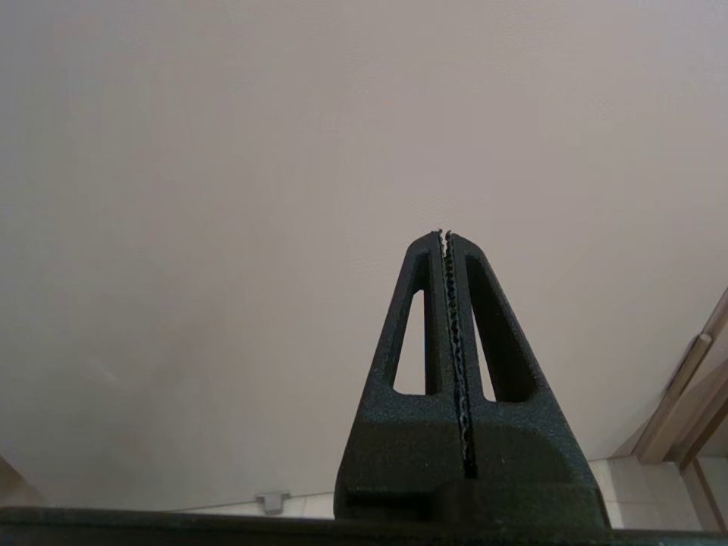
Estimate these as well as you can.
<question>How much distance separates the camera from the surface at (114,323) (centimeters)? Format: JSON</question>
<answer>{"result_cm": 49.1}</answer>
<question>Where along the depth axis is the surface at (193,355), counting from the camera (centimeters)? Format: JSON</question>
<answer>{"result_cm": 52.9}</answer>
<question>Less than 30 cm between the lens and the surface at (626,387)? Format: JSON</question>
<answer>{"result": false}</answer>
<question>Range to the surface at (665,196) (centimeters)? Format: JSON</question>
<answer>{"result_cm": 40.1}</answer>
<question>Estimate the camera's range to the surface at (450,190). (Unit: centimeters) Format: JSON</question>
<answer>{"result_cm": 39.2}</answer>
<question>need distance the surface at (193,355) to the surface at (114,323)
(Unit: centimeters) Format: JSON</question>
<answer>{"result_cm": 8.3}</answer>
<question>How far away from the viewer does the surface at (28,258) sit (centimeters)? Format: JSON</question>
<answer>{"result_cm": 43.1}</answer>
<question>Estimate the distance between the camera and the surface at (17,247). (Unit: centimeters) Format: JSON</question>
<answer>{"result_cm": 42.3}</answer>
